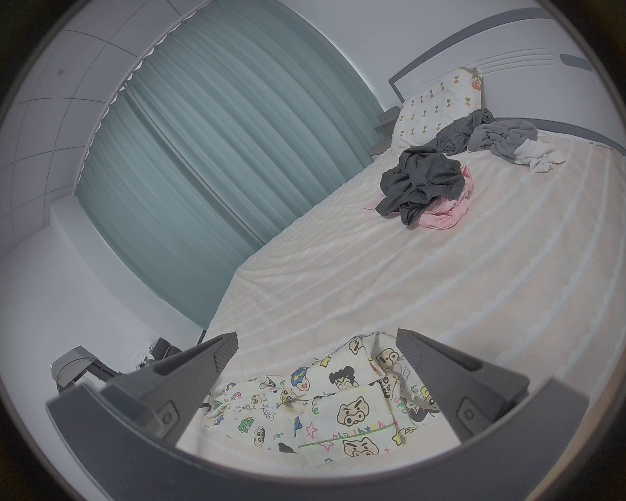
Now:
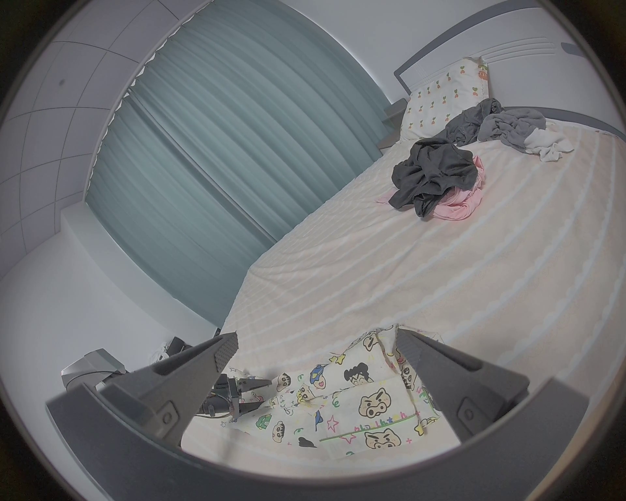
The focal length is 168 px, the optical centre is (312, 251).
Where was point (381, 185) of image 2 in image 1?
[369, 191]
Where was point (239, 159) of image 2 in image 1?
[230, 159]
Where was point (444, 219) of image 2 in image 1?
[429, 227]
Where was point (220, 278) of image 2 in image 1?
[207, 279]
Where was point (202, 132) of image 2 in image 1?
[194, 131]
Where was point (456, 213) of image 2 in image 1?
[442, 222]
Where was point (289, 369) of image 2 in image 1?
[271, 373]
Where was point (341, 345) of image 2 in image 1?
[323, 351]
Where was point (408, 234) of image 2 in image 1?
[393, 241]
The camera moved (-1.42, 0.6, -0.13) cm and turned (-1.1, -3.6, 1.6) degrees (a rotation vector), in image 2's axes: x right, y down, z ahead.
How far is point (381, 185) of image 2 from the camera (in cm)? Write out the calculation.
Same point in image 1: (369, 191)
Lens distortion: small
With the camera's turn undone = (369, 191) rotated by (1.1, 3.6, -1.6) degrees = (380, 184)
Disparity in x = 380 - 381 = -1 px, too small to triangulate
Depth by eye ≈ 74.9 cm
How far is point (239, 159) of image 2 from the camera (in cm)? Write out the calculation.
Same point in image 1: (230, 159)
Lens distortion: too large to triangulate
Depth by eye ≈ 127.9 cm
